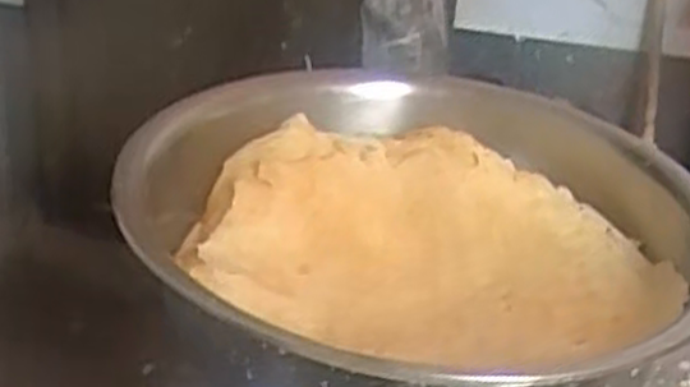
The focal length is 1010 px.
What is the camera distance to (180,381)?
1.905 m

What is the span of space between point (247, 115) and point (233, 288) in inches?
11.49

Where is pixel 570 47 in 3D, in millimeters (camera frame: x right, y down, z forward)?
(494, -320, 2204)

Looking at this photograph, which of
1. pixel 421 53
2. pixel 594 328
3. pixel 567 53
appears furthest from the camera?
pixel 567 53

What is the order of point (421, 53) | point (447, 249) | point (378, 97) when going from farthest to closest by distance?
point (421, 53) → point (378, 97) → point (447, 249)

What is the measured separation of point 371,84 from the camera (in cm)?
140.2

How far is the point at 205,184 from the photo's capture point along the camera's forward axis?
1.266 m

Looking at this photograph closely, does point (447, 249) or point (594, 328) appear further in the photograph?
point (447, 249)

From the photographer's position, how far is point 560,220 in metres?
1.267

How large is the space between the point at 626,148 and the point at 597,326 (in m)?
0.257

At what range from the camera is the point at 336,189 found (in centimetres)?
123.3

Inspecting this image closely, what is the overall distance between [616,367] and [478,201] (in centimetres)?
41.8

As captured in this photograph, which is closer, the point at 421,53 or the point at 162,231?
the point at 162,231

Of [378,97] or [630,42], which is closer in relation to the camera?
[378,97]

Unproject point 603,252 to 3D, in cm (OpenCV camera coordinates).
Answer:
(31.7, 7.2, 122.2)

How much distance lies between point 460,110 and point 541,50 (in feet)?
3.003

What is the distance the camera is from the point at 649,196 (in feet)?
4.112

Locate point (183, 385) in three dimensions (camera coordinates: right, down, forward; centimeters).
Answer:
(-29.9, 35.6, 190.3)

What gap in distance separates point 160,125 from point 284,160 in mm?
163

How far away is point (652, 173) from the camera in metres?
1.239

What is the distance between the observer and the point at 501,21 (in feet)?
7.477

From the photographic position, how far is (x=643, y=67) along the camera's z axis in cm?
225.5

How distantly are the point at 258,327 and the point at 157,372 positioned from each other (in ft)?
3.596
